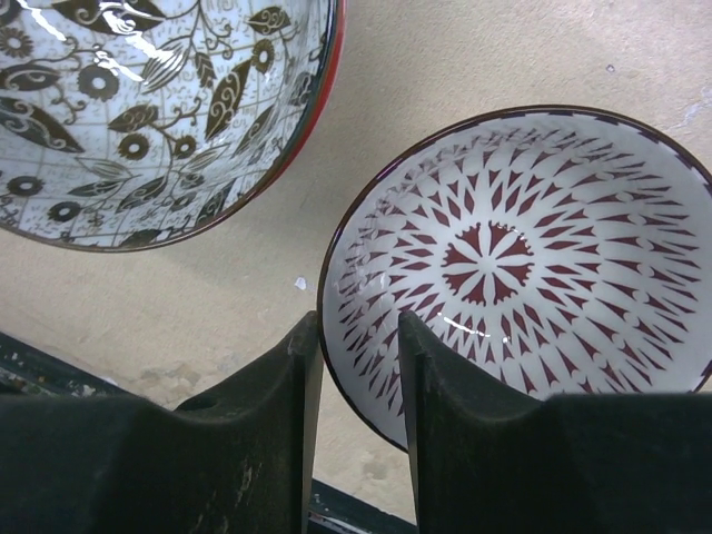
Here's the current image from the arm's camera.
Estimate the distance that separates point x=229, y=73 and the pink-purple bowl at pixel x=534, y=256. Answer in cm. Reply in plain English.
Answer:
Straight line: 11.7 cm.
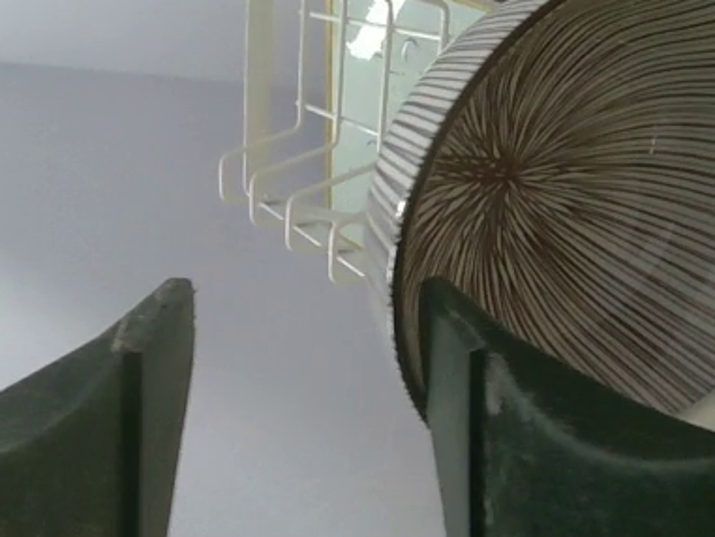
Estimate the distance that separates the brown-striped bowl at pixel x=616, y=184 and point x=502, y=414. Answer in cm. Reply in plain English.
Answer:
Straight line: 11.1 cm.
